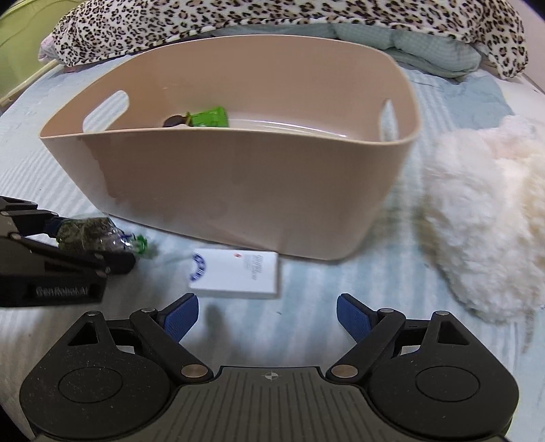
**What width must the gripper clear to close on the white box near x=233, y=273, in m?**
I'd estimate 0.03m.

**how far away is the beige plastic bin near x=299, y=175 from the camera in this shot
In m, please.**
About 0.11m from the camera.

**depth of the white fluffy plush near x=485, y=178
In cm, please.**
About 12cm from the camera.

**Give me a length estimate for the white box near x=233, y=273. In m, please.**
About 0.06m.

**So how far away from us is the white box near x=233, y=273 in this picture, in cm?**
About 17cm.

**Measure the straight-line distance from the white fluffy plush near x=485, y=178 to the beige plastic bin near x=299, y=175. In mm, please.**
About 124mm apart.

